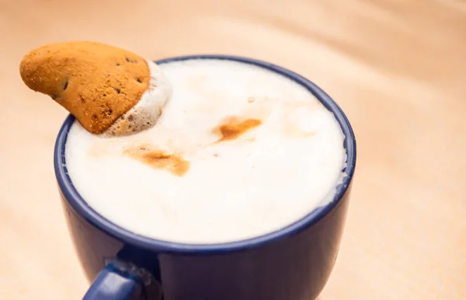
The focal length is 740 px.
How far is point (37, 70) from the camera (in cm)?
24.6
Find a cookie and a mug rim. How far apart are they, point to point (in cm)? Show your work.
Cookie: at (98, 85), depth ≈ 24.2 cm
Mug rim: at (228, 245), depth ≈ 19.6 cm
Offset across the image ≈ 6.4 cm
Depth offset = 24.2 − 19.6 = 4.6 cm
Straight-line distance = √(offset across the image² + depth offset²) = √(6.4² + 4.6²) = 7.9 cm
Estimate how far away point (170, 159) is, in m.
0.227
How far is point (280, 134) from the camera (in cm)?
23.7
